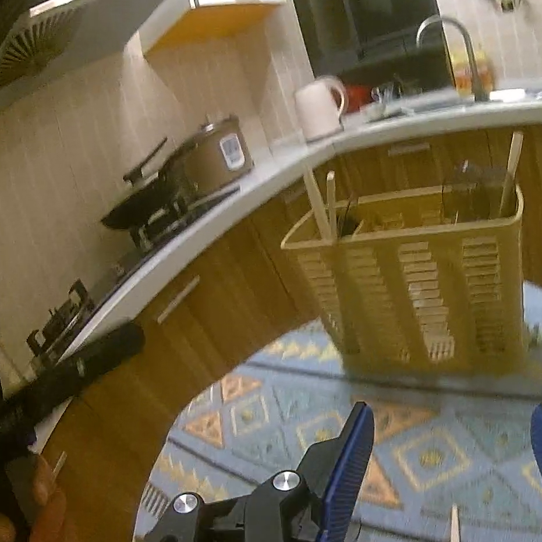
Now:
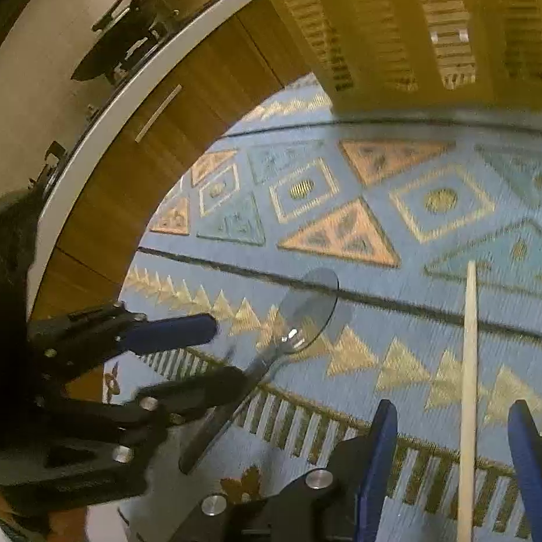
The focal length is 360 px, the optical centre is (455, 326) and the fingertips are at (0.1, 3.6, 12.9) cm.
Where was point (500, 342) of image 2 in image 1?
out of view
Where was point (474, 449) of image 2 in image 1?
out of view
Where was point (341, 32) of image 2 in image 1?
[351, 313]
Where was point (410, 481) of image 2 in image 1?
out of view
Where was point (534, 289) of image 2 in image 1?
[499, 521]
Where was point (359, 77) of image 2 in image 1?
[365, 347]
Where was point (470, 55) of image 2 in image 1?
[449, 336]
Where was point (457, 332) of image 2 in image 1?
out of view
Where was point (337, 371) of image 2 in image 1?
out of view
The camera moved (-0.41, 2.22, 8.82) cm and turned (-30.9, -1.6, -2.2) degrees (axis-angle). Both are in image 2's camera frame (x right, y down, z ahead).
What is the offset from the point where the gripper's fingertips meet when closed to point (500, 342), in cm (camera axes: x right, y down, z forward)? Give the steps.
Match in image 1: out of view, so can't triangulate
Depth by eye ≈ 16.8 cm
Right of the camera = (x - centre x) * depth / focal length = (500 - 455) * 16.8 / 360 = 2.1 cm
Down from the camera = (y - centre y) * depth / focal length = (342 - 326) * 16.8 / 360 = 0.7 cm
Offset = (right, down, depth) - fingertips = (2.1, 0.7, 16.8) - (0.1, 3.6, 12.9) = (2.0, -2.9, 3.9) cm
Would the fingertips close on that exact spot? no
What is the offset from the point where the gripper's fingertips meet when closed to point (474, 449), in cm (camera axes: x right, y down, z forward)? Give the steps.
Match in image 1: out of view, so can't triangulate
Depth by eye ≈ 15.4 cm
Right of the camera ≈ 0.8 cm
Down from the camera ≈ 5.5 cm
Offset = (right, down, depth) - fingertips = (0.8, 5.5, 15.4) - (0.1, 3.6, 12.9) = (0.7, 1.9, 2.5) cm
Would the fingertips close on that exact spot? no
